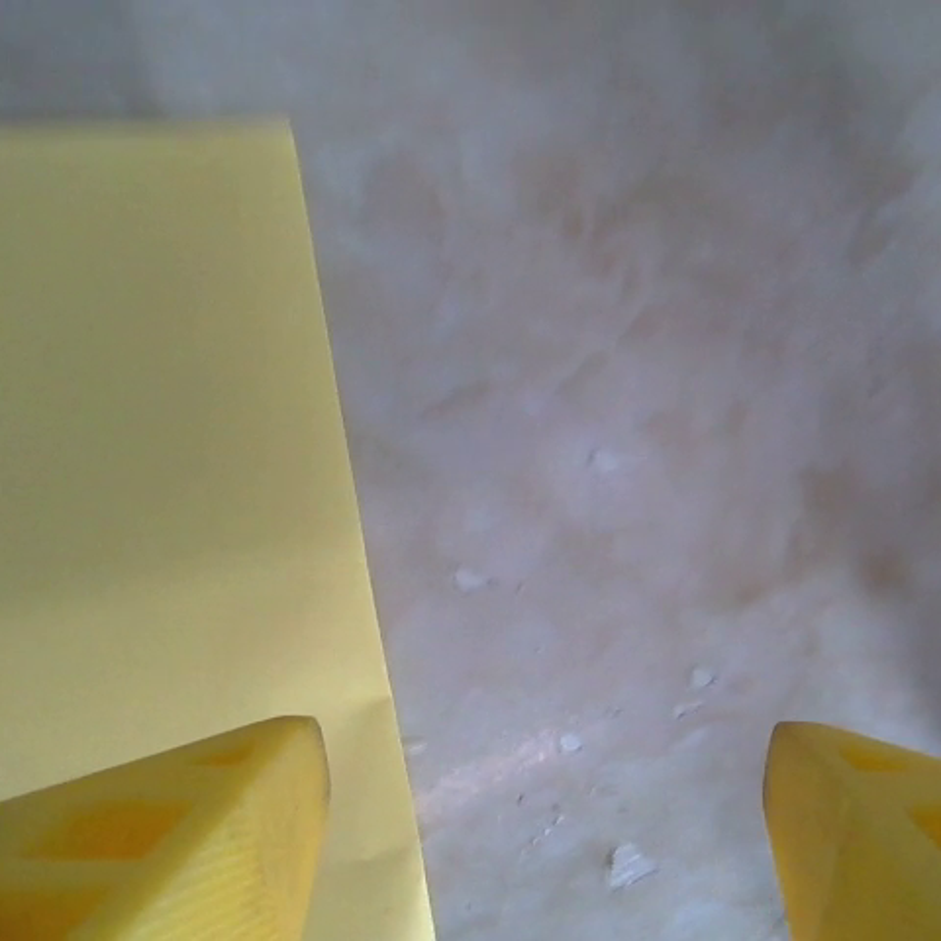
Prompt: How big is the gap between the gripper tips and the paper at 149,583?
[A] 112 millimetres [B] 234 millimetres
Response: [A]

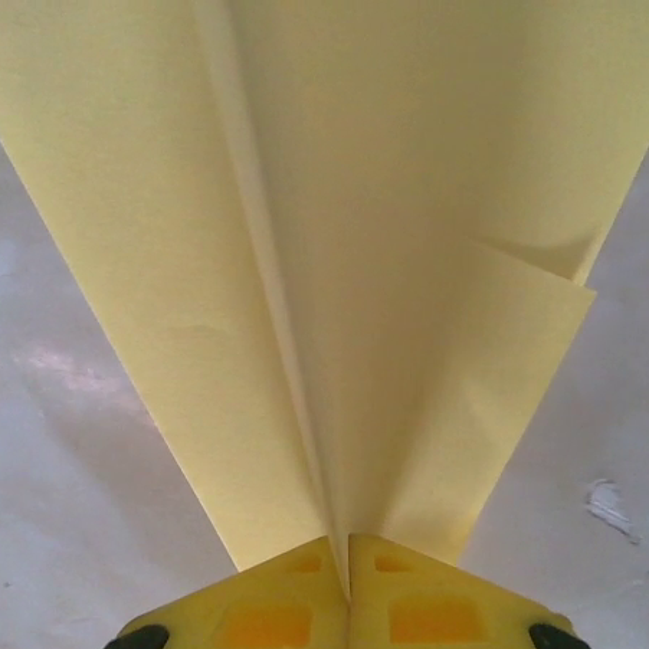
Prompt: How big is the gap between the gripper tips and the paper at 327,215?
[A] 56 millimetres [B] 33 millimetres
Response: [A]

